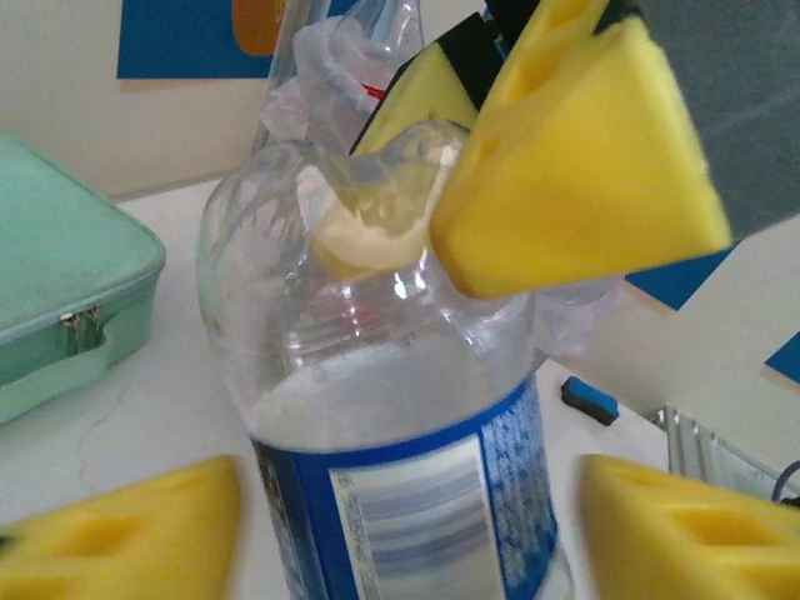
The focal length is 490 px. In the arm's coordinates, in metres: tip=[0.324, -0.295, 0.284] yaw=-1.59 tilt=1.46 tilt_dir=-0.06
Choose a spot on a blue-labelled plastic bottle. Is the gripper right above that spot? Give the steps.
Blue-labelled plastic bottle: at (413, 413)
Where the gripper would land: (408, 482)
Error right in the image ≈ -0.008 m
Error up in the image ≈ -0.005 m, after correcting for the viewing angle (in raw pixels, the point is above the landing spot)
Image right, in the arm's axes = (cos(yaw), sin(yaw)) = (cos(-1.59), sin(-1.59)) = (-0.019, -1.000)
Image up, in the arm's axes = (-sin(yaw), cos(yaw)) = (1.000, -0.019)
Move = error right × image right + error up × image up = -0.008 × (-0.019, -1.000) + (-0.005) × (1.000, -0.019) = (-0.005, 0.008) m
New position = tip + move = (0.324, -0.295) + (-0.005, 0.008) = (0.319, -0.287) m
Distance to move = √((-0.005)² + 0.008²) = 0.009 m
Lined up (within 0.02 m)? 0.009 < 0.02, so yes
